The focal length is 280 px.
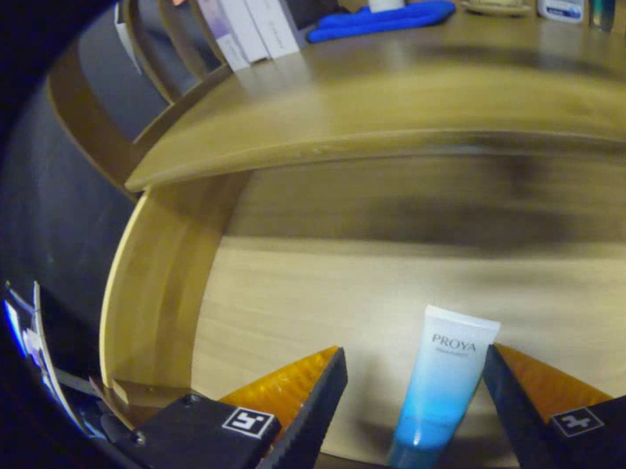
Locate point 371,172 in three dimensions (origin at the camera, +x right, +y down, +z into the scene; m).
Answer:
(0.049, -0.062, 0.242)

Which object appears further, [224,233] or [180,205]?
[224,233]

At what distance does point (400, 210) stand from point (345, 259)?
59 millimetres

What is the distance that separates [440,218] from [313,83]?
141mm

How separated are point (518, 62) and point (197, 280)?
0.307 metres

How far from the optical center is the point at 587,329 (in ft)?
0.330

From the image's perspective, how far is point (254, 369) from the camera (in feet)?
0.642

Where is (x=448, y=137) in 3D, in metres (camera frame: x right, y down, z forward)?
(0.045, -0.040, 0.086)

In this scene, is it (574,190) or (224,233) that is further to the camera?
(224,233)

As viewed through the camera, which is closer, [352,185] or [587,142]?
[587,142]

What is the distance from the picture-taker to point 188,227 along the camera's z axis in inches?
9.53

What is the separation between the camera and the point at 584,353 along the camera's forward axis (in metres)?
0.095

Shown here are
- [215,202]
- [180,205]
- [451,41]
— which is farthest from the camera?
[215,202]

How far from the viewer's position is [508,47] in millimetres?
111

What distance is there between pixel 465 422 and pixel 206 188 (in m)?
0.292

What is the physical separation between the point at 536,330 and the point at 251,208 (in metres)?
0.269

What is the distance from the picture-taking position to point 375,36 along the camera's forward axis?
7.43 inches

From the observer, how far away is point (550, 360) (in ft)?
0.347

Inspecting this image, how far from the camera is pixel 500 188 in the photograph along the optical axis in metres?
0.179

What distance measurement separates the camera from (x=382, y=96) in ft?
0.370

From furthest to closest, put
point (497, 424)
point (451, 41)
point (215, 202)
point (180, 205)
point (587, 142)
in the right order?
point (215, 202), point (180, 205), point (451, 41), point (497, 424), point (587, 142)

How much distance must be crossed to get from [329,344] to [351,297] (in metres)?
0.041

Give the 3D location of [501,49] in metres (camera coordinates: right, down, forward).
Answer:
(0.101, -0.140, 0.111)
